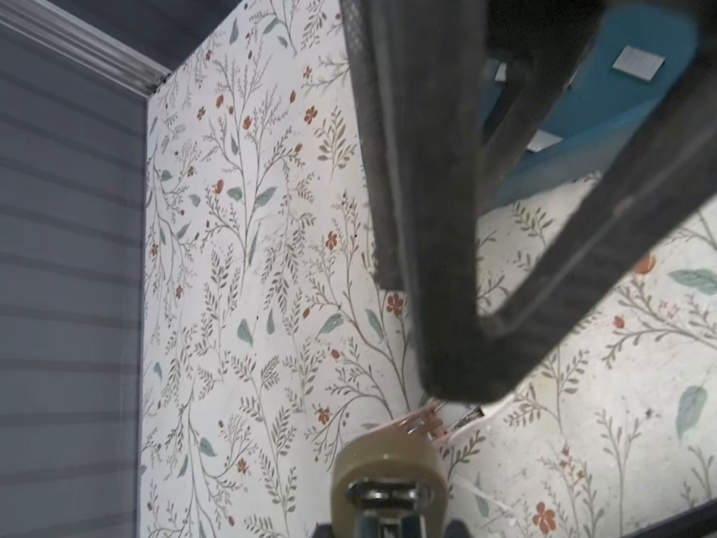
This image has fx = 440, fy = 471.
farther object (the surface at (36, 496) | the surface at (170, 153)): the surface at (170, 153)
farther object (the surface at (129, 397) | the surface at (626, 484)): the surface at (129, 397)
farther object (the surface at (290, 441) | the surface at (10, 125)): the surface at (10, 125)
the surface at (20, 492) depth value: 48cm
